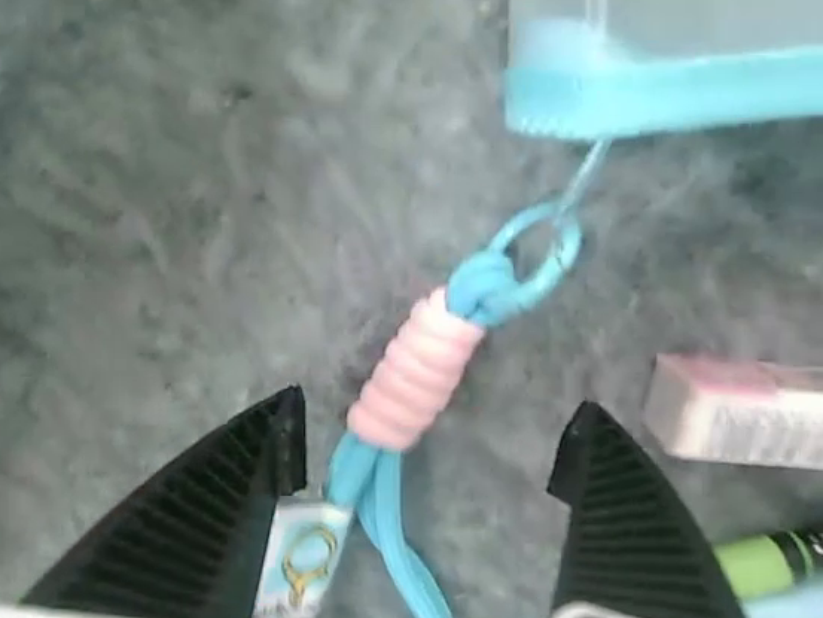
[request] I'm wondering whether the pink bead is less wide than 30 millimetres. (yes/no)
[reply] Yes.
[request] What does the pink bead measure lengthwise? Roughly is fine. Say it as you would aloud.
[reply] Thirty-two millimetres.
[request] From the camera, how far is the green pen? Roughly is fine. Say it as you would aloud.
[reply] One hundred fifty millimetres.
[request] What distance separates the pink bead from the camera? Roughly is fine. Say it as you would aloud.
[reply] One hundred thirty-six millimetres.
